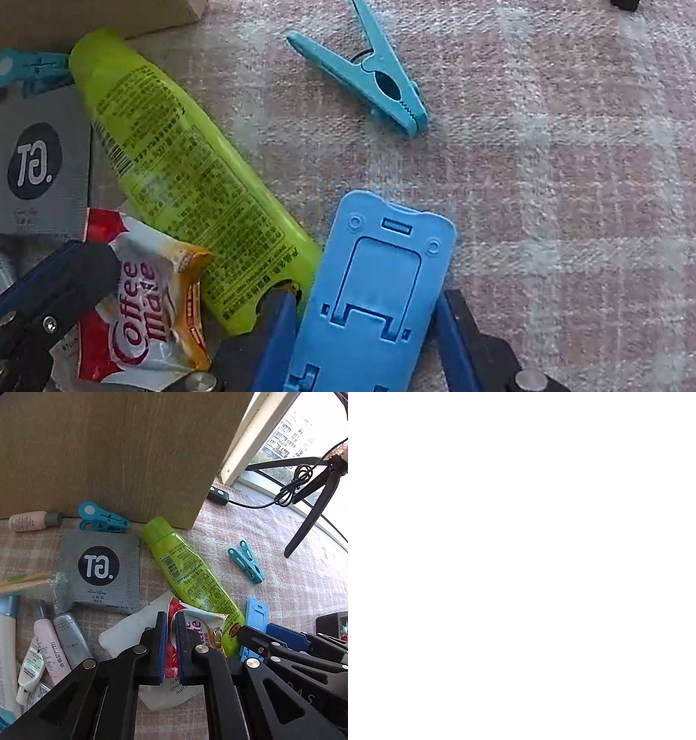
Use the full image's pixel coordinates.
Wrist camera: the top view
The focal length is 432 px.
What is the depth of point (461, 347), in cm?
9.0
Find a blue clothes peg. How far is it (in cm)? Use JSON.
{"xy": [371, 76], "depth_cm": 12.9}
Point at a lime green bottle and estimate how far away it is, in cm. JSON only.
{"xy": [189, 178], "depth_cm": 13.7}
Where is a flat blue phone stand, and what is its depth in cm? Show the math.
Pixel: (371, 318)
Edge pixels: (307, 301), (425, 340)
Span in pixels = sqrt((425 - 307)^2 + (340 - 301)^2) = 124 px
Actual span: about 3.6 cm
Depth = focal length * actual span / span in pixels = 432 * 3.6 / 124 = 12.5 cm
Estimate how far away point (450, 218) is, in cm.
13.0
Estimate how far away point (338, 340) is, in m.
0.118
